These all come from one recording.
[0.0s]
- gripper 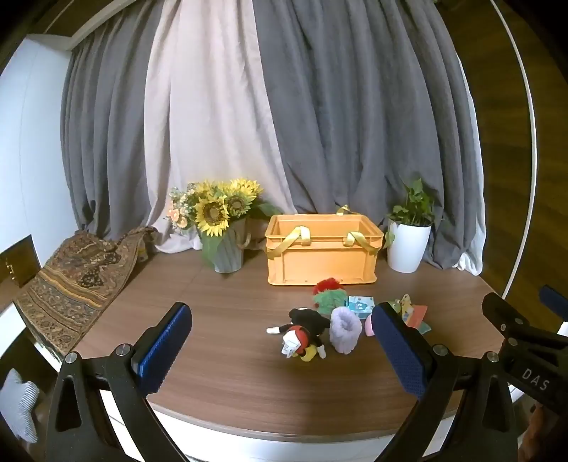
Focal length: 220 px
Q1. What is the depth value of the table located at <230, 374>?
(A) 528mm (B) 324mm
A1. (B) 324mm

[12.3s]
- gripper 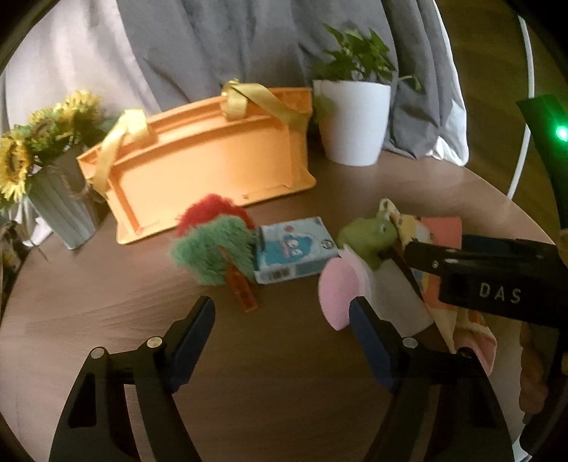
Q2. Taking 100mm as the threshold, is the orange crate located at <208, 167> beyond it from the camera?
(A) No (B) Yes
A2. (B) Yes

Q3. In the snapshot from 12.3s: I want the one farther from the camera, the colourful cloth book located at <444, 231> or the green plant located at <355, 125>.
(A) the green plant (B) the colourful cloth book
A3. (A) the green plant

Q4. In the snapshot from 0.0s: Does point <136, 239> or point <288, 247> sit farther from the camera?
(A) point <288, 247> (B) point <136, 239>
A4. (B) point <136, 239>

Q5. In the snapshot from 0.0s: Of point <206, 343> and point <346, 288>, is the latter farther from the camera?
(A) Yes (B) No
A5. (A) Yes

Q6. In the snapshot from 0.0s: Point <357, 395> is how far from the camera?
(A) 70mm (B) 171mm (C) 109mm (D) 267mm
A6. (D) 267mm

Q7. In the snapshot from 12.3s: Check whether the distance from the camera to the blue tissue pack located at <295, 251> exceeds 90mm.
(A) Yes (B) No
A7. (A) Yes

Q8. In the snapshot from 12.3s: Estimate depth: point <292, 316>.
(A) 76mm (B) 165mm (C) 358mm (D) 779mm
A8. (B) 165mm

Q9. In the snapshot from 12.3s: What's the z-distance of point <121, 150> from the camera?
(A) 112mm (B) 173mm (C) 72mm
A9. (B) 173mm

